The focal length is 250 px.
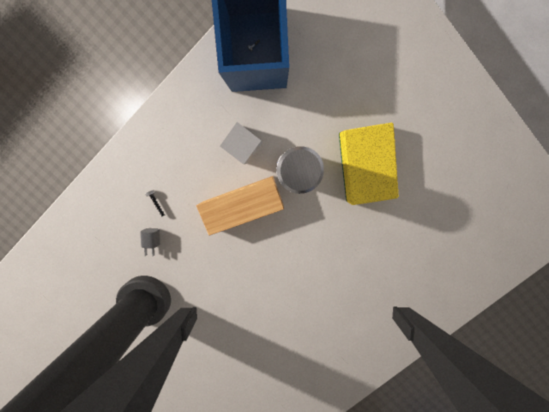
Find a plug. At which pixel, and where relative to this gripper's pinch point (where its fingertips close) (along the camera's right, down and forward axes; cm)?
[149,239], offset (-21.4, -0.4, 27.0)

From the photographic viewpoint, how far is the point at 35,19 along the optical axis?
1.06m

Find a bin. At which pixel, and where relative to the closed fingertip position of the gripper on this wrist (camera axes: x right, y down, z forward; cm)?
(244,32), offset (-5.6, -31.5, 23.2)

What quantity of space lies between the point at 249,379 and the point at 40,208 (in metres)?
1.35

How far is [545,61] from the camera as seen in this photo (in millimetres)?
469

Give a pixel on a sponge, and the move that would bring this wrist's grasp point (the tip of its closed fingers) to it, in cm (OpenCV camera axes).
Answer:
[369,164], offset (13.1, -12.1, 23.8)

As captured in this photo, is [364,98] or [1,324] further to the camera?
[1,324]

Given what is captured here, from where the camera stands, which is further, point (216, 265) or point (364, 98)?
point (216, 265)

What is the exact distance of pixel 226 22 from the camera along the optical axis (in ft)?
1.13

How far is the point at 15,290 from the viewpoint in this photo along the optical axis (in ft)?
1.50

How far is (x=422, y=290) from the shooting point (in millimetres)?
448

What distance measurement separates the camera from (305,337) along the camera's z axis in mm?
468

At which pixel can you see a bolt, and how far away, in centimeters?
[154, 201], 41.4 centimeters

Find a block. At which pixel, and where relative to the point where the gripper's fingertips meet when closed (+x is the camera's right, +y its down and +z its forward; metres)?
(240, 206), offset (-0.063, -0.058, 0.243)

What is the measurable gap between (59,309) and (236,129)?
46.6 cm

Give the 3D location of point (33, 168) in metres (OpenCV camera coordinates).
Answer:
(-1.131, -0.175, 1.183)

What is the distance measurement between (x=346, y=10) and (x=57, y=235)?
59.3 centimetres

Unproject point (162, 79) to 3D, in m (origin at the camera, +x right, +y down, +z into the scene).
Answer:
(-0.491, -0.555, 1.103)

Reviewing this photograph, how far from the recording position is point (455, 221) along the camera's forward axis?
424 mm

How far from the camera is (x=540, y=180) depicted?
1.343 ft

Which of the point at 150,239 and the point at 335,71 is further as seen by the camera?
the point at 150,239

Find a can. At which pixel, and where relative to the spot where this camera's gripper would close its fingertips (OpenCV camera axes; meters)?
(300, 169), offset (0.018, -0.099, 0.139)

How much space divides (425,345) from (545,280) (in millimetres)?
1746
